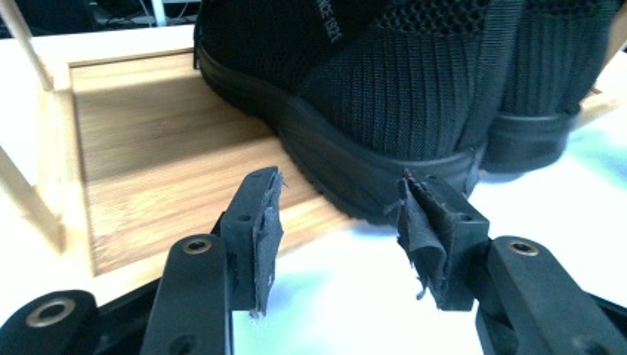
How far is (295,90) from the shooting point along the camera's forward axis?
169mm

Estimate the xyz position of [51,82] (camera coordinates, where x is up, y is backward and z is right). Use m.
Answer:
(0.063, -0.211, -0.174)

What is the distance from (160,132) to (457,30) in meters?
0.172

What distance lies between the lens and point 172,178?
17.5 cm

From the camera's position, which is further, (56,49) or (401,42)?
(56,49)

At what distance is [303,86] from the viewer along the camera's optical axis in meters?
0.163

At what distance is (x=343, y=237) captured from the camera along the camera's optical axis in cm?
16.7

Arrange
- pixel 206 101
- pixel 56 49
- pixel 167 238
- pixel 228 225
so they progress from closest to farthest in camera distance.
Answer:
1. pixel 228 225
2. pixel 167 238
3. pixel 206 101
4. pixel 56 49

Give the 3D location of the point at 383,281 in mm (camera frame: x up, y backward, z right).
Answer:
(-49, -152, 33)

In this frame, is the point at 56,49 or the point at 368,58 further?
the point at 56,49

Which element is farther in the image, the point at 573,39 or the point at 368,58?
the point at 573,39

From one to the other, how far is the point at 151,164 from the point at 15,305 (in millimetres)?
83

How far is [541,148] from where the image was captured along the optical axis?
183mm

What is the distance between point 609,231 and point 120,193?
279mm

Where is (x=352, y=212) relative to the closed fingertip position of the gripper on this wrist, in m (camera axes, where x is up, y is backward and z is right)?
(-0.010, -0.053, 0.011)

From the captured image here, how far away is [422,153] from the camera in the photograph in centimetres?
13.9

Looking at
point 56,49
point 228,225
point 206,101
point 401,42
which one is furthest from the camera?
point 56,49

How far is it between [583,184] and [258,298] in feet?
0.808

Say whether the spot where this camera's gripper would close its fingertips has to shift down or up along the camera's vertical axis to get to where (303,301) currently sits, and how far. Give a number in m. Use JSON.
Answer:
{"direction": "down", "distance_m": 0.047}

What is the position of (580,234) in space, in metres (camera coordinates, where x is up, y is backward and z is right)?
(-0.033, -0.187, 0.157)

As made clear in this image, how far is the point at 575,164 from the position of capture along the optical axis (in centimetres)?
23.3

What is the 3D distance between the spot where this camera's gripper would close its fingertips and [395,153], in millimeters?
42

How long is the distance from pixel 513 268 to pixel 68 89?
26.6 centimetres

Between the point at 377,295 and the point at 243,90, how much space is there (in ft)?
0.474

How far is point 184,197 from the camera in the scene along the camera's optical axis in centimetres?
16.7

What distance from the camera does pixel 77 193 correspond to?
0.512ft

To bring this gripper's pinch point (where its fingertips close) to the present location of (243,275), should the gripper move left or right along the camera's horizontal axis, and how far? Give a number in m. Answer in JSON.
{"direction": "left", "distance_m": 0.026}
